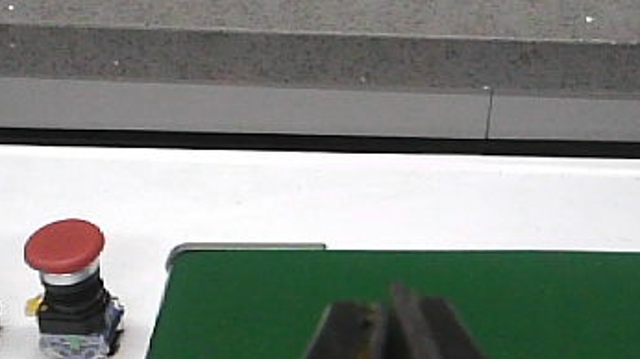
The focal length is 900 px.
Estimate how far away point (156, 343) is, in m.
0.405
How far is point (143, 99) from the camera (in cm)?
63.4
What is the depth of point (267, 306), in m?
0.426
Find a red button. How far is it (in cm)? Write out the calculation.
Location: (61, 247)
Opposite edges: (26, 246), (102, 246)
Size in pixels = 102 - 26 = 76 px
Real size ≈ 3.6 cm
Distance = focal length · real size / size in pixels = 900 · 3.6 / 76 = 42.6 cm
